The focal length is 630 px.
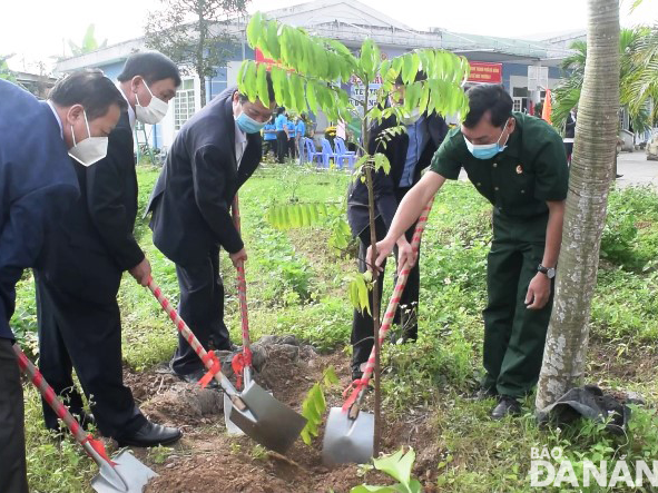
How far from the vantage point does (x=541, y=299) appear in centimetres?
305

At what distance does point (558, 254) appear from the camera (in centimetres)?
296

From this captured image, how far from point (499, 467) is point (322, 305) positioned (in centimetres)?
255

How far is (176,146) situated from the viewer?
3.71 meters

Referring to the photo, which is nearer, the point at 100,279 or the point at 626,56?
the point at 100,279

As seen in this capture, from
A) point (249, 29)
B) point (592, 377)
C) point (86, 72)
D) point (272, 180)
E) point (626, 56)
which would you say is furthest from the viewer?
point (272, 180)

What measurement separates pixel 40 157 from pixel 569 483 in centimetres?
227

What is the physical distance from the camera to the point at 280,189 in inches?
447

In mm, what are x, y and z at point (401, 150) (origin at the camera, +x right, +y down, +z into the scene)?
(445, -589, 3888)

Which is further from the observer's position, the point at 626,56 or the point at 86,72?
the point at 626,56

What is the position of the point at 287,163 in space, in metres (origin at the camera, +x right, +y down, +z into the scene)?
(-1.05, -2.12, 16.02)

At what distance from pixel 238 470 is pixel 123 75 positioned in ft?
6.95

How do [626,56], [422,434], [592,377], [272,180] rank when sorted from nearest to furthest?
[422,434], [592,377], [626,56], [272,180]

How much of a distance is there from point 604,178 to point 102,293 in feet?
7.44

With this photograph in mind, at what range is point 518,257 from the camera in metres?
3.28

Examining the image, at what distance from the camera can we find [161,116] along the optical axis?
3462 millimetres

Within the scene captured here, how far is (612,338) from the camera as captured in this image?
415 centimetres

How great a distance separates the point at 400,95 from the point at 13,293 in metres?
1.63

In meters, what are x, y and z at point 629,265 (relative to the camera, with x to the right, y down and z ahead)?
(2.73, 0.17, 5.75)

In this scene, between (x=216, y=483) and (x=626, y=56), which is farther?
(x=626, y=56)

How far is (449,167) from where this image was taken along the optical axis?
3.21m

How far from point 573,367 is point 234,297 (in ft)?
11.5

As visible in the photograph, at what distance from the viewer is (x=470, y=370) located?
3616 mm
